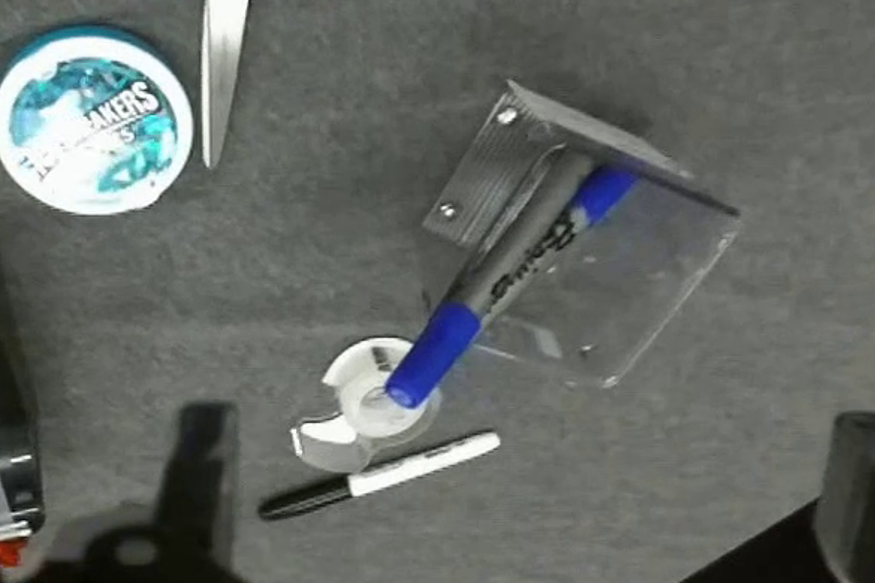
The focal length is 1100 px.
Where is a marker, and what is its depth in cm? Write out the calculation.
Pixel: (308, 500)
Edge pixels: (258, 515), (499, 439)
Size in pixels = sqrt((499 - 258)^2 + (515 - 439)^2) = 253 px
Actual size ≈ 14.1 cm
Depth = focal length * actual size / size in pixels = 1100 * 14.1 / 253 = 61.3 cm
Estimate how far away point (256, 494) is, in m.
0.610
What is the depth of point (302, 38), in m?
0.447
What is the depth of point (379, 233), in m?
0.512
